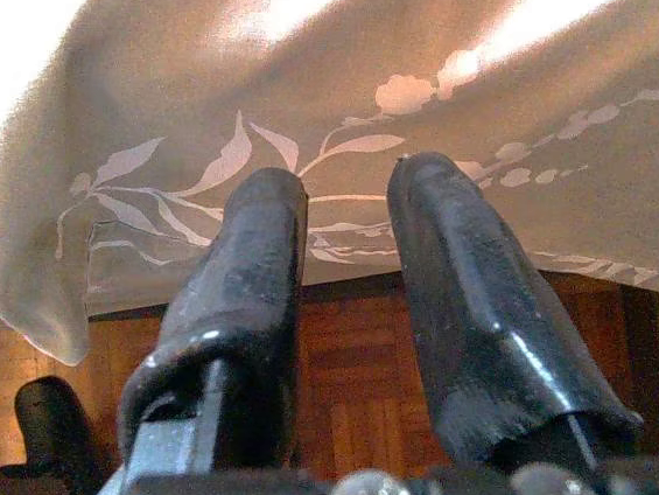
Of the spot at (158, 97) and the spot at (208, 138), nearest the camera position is the spot at (158, 97).
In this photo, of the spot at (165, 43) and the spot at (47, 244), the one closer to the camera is the spot at (165, 43).
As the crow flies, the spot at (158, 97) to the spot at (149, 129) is 1.8 cm.
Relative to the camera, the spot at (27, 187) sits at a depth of 14.9 cm.
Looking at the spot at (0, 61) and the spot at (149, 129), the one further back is the spot at (149, 129).
